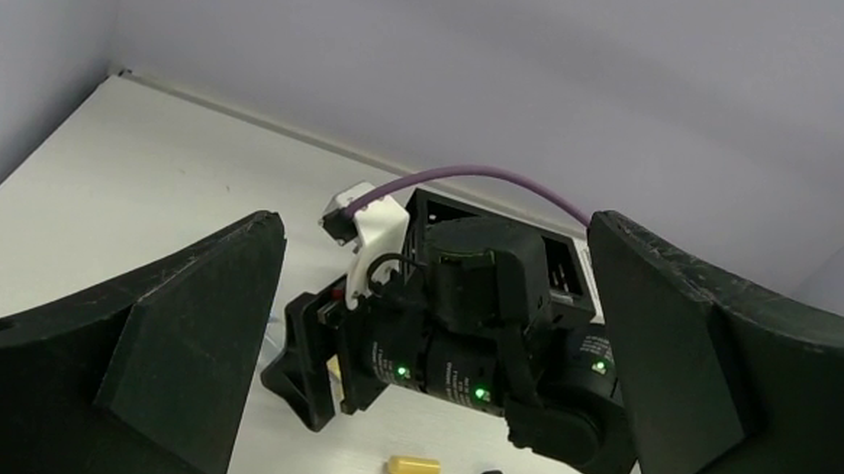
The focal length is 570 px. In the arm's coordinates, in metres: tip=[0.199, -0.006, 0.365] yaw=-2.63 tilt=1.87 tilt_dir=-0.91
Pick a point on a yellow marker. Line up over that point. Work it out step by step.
Yellow marker: pixel (412, 470)
Going straight down, the gripper lands: below the picture
Offset right in the picture ≈ 0.126 m
Offset up in the picture ≈ 0.135 m
Picture right, in the arm's axes = (cos(yaw), sin(yaw)) = (cos(-2.63), sin(-2.63)) = (-0.872, -0.490)
Picture up, in the arm's axes = (-sin(yaw), cos(yaw)) = (0.490, -0.872)
Move = offset right × picture right + offset up × picture up = 0.126 × (-0.872, -0.490) + 0.135 × (0.490, -0.872) = (-0.044, -0.179) m
New position = tip + move = (0.199, -0.006) + (-0.044, -0.179) = (0.155, -0.185) m
Distance to move = √((-0.044)² + (-0.179)²) = 0.184 m
Lined up before moving (within 0.02 m)? 0.184 ≥ 0.02, so no
